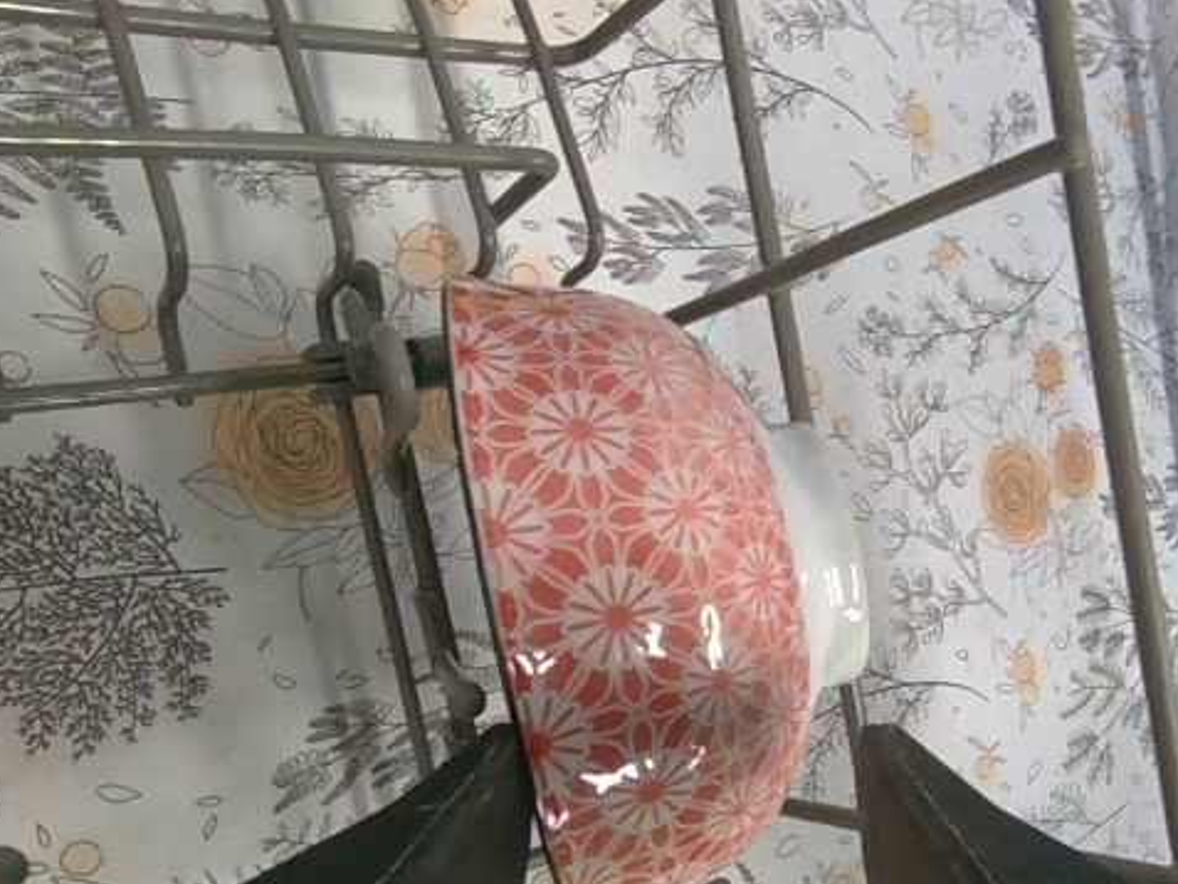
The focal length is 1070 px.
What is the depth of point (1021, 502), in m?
0.402
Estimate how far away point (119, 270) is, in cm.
22.3
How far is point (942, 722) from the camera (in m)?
0.371
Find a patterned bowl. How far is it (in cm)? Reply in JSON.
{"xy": [670, 569], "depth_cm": 13.7}
